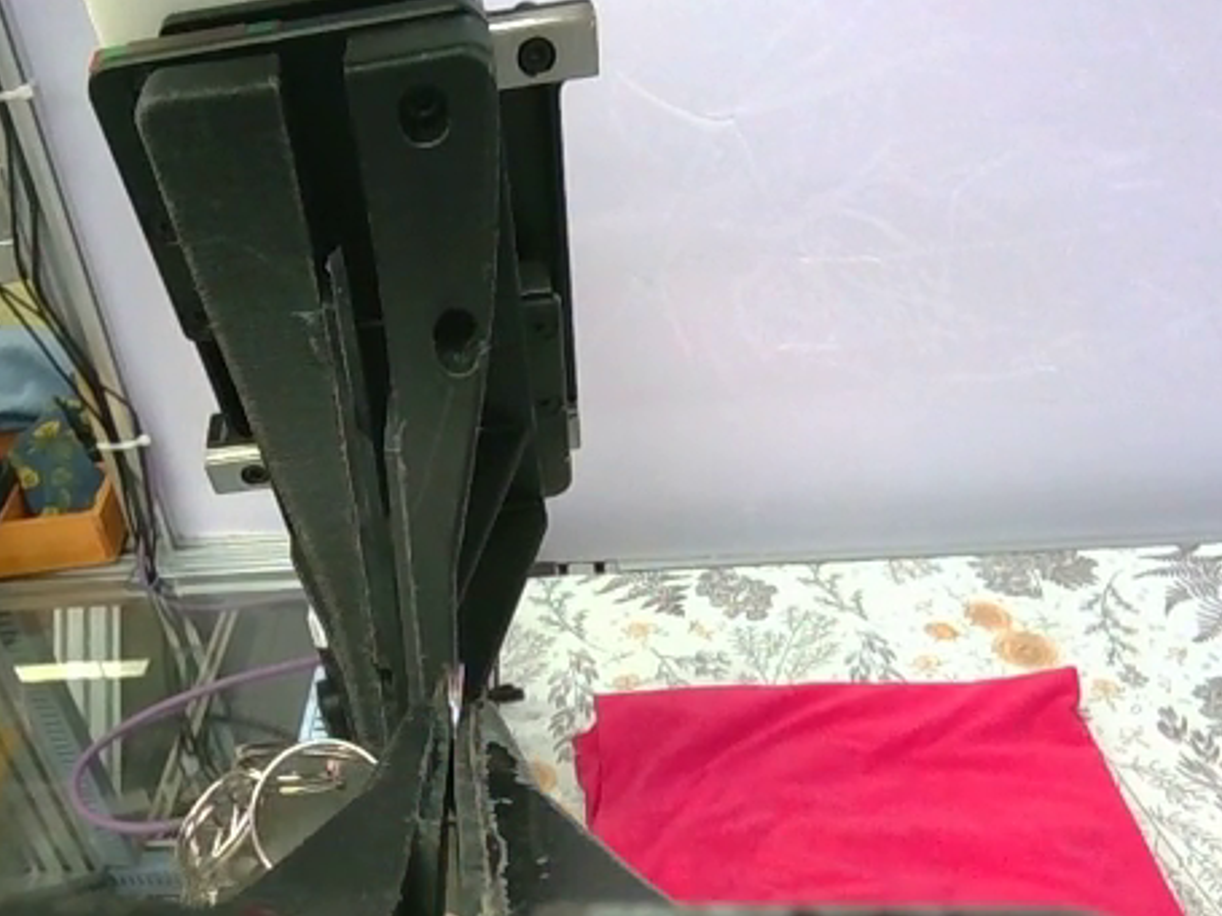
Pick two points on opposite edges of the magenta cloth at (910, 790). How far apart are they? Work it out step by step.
Real span: about 31.0 cm
Edges: (579, 738), (1136, 826)
Span in the image = sqrt((1136 - 579)^2 + (826 - 738)^2) = 564 px
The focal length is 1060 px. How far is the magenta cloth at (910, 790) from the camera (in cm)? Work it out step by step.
Distance = focal length * real span / span in the image = 1060 * 31.0 / 564 = 58.3 cm
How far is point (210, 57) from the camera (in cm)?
14.8
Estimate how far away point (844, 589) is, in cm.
77.9
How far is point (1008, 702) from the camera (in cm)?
63.7
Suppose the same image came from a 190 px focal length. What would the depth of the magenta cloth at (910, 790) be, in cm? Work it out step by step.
Distance = focal length * real span / span in the image = 190 * 31.0 / 564 = 10.4 cm
